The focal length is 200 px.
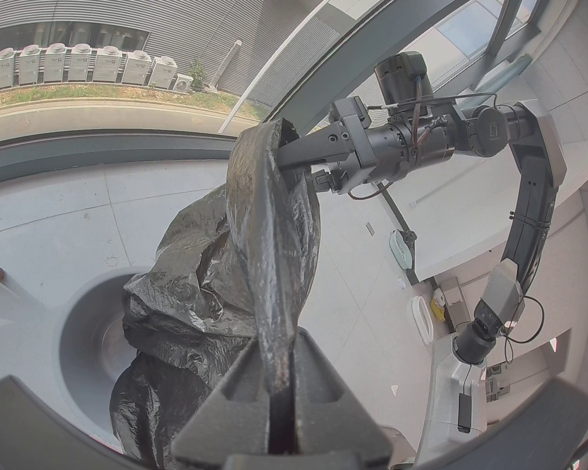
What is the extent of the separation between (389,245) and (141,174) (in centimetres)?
203.7

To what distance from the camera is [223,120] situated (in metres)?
0.679

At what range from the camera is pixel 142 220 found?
1.420ft

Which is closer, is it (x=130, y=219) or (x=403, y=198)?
(x=130, y=219)

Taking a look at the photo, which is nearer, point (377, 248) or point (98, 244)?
point (98, 244)

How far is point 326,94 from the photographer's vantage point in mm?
644

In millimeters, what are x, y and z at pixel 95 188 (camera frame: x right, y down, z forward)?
(-517, -117, 356)

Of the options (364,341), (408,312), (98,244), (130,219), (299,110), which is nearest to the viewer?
(98,244)

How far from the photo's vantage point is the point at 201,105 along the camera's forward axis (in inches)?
21.62

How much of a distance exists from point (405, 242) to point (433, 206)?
0.815m

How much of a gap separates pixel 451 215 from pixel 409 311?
5.048 ft

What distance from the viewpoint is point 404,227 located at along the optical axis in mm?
2802

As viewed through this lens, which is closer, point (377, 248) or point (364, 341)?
point (364, 341)

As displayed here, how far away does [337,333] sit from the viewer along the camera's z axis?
0.791 metres

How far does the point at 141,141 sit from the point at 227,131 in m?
0.380

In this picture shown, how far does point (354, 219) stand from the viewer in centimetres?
151.7

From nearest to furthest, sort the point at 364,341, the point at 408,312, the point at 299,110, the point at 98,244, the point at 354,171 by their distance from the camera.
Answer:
the point at 354,171, the point at 98,244, the point at 299,110, the point at 364,341, the point at 408,312

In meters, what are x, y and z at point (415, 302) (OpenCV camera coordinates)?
(1.178, 0.648, 1.707)

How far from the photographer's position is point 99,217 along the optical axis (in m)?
0.349

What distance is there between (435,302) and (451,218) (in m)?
1.166

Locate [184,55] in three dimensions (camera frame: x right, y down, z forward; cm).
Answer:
(-27.8, -47.3, 34.7)

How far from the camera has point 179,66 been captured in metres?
0.370

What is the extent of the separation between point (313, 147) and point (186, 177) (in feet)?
1.921
